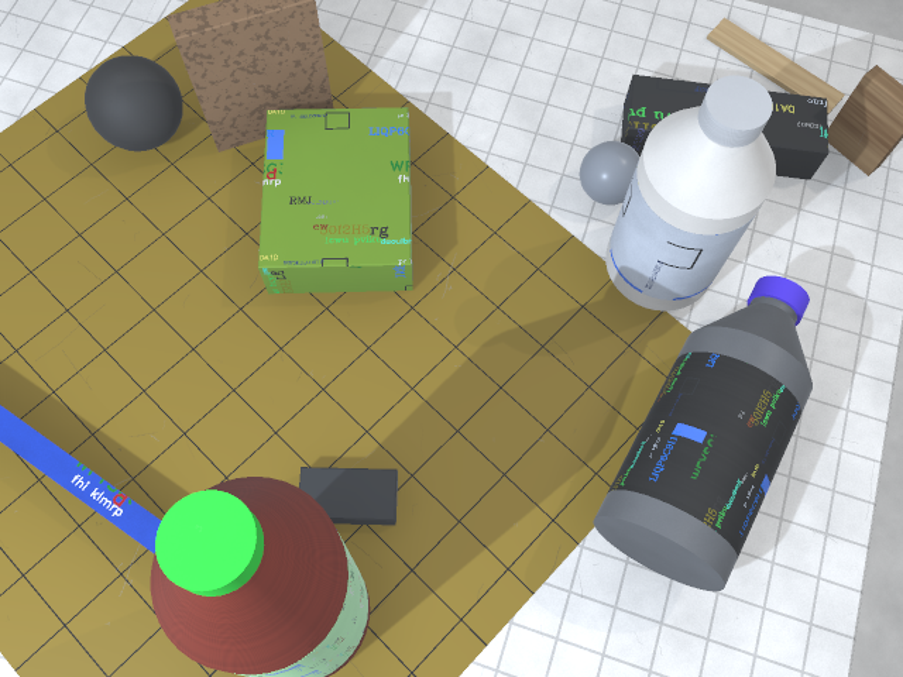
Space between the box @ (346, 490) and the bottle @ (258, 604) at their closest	1.0cm
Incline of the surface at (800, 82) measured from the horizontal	0 deg
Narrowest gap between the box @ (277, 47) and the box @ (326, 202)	0.5cm
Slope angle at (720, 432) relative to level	4 deg
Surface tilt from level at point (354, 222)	0 deg
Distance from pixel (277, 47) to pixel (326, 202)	9.1cm
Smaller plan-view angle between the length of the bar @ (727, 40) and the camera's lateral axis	41 deg
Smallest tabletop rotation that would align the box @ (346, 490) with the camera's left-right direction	1 deg
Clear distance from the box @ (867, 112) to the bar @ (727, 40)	1.0cm
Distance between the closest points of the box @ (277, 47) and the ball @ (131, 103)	1.2cm
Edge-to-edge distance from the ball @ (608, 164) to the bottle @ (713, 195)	0.6cm
